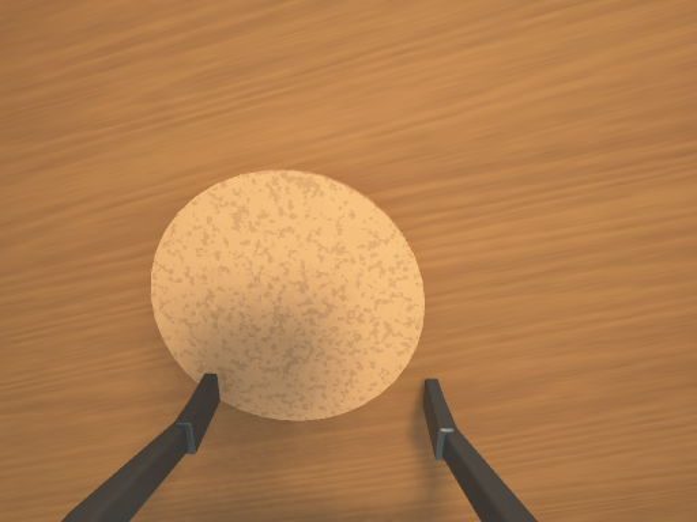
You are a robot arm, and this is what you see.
Could you estimate how far the coaster near column 287, row 294 is from the camera? I need it in meters.
Answer:
Around 0.139 m.
Tell me the distance between the camera and point column 409, row 159. I need it in meters.
Answer:
Around 0.126 m.
Taking depth into account, what's the distance between point column 76, row 434 and point column 409, row 159? I need it in meters.
Answer:
Around 0.182 m.
Please report the distance between the lens and point column 76, row 434. I need it in meters.
Answer:
Around 0.171 m.
Tell me how far into the scene point column 136, row 348 sits, measured from the camera. I need it in meters.
Answer:
Around 0.155 m.
